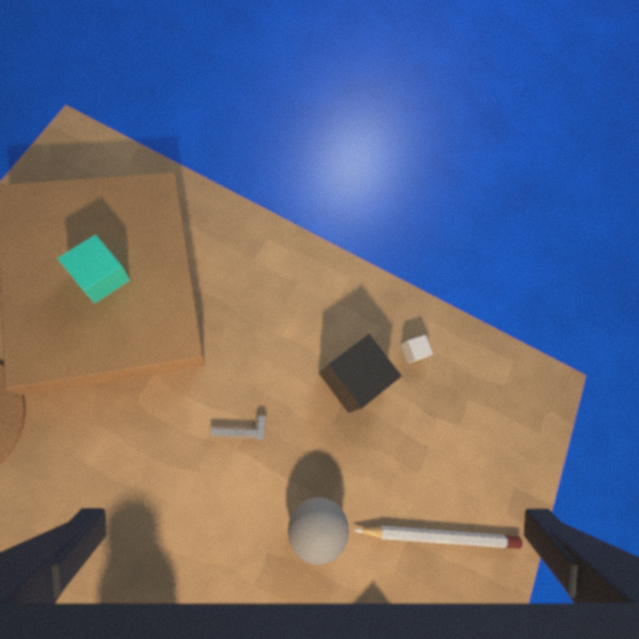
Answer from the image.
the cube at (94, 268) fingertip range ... 10.8 inches.
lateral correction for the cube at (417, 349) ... 3.5 inches to the right.
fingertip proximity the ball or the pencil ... The ball.
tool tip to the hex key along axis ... 9.8 inches.
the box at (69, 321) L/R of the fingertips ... Left.
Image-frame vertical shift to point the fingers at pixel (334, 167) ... Up.
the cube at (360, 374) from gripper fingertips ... 9.9 inches.
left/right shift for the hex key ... 2.4 inches to the left.
